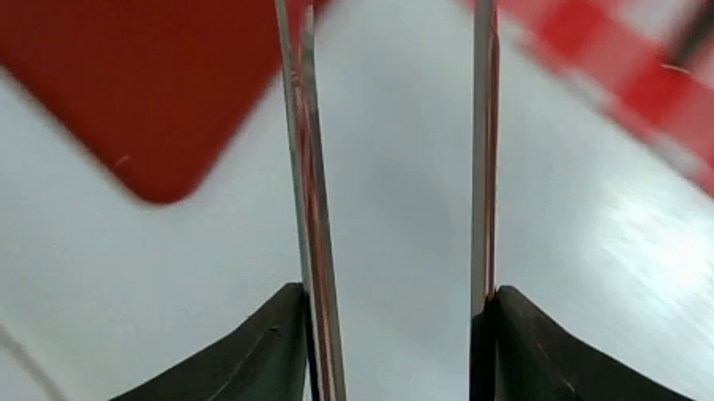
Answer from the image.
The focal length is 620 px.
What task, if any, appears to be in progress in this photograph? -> The gripper is held open above a table with nothing between its fingers, so no specific task is evident.
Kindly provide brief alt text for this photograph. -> Open gripper above a table with a red flat object and checked cloth
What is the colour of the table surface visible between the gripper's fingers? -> White or pale grey
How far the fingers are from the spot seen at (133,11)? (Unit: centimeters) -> 33.7 centimeters
